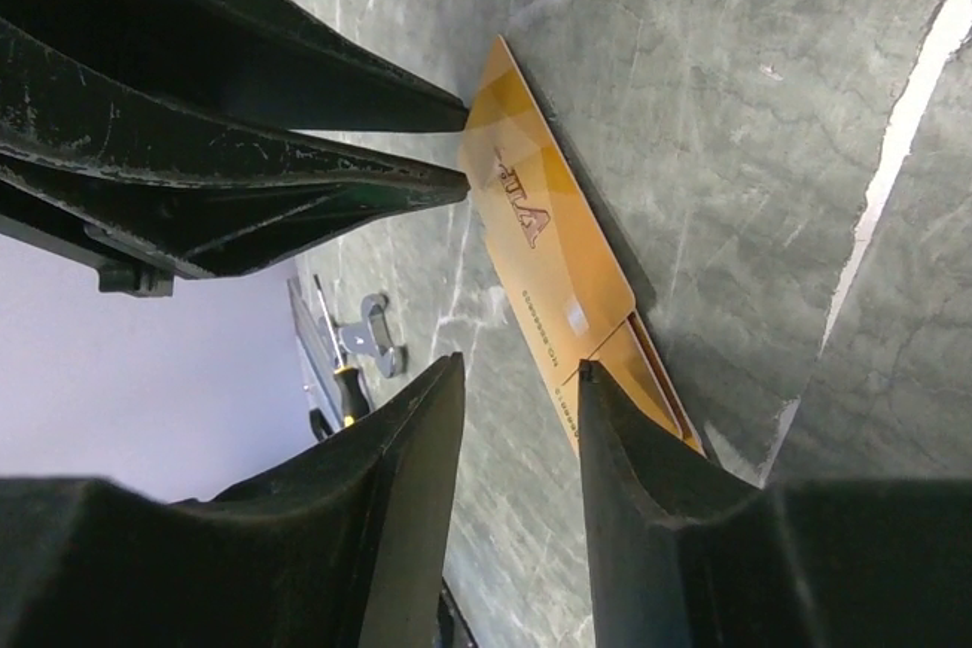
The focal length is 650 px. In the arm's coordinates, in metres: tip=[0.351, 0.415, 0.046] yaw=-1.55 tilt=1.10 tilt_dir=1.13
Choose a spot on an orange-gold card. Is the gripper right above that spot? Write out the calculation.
Orange-gold card: at (560, 271)
Spot straight below the gripper: (610, 340)
Error right in the image: about -0.023 m
Error up in the image: about 0.009 m
Image right, in the arm's axes = (cos(yaw), sin(yaw)) = (cos(-1.55), sin(-1.55)) = (0.021, -1.000)
Image up, in the arm's axes = (-sin(yaw), cos(yaw)) = (1.000, 0.021)
Move = error right * image right + error up * image up = -0.023 * (0.021, -1.000) + 0.009 * (1.000, 0.021) = (0.009, 0.023) m
Goal = tip + move = (0.351, 0.415) + (0.009, 0.023) = (0.360, 0.438) m
Length of the move = sqrt(0.009^2 + 0.023^2) = 0.025 m
Lined up (within 0.02 m)? 0.025 >= 0.02, so no
